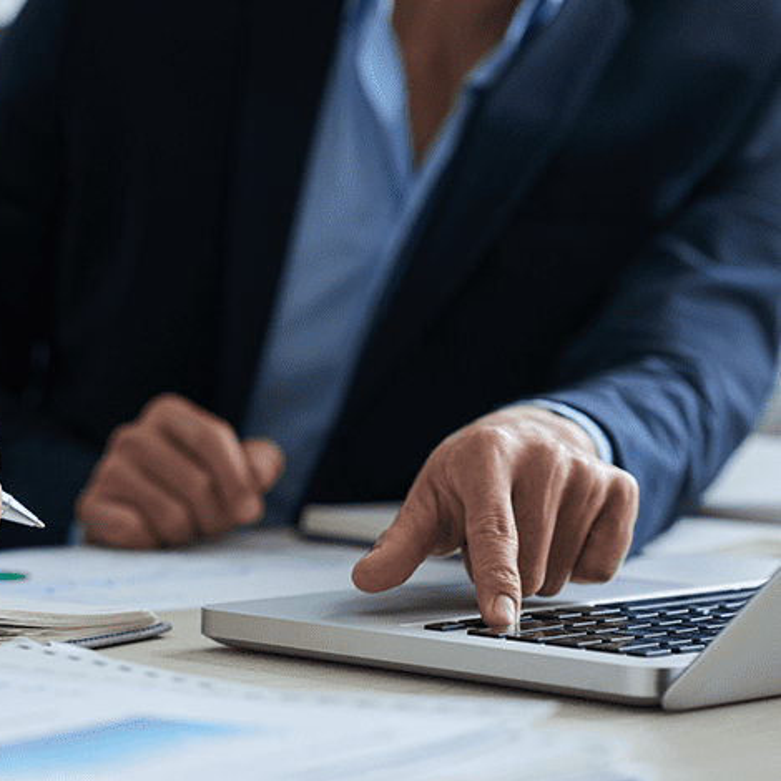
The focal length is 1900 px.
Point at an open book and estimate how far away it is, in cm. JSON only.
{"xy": [7, 625], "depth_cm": 89.4}
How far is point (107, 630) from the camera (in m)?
0.93
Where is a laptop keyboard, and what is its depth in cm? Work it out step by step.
Pixel: (622, 625)
Endpoints: (429, 628), (735, 615)
Size in the image = sqrt((735 - 429)^2 + (628 - 615)^2) = 306 px
True size: about 14.5 cm
Depth = focal length * true size / size in the image = 1900 * 14.5 / 306 = 90.0 cm
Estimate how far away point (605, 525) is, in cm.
101.5
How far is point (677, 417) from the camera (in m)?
1.31
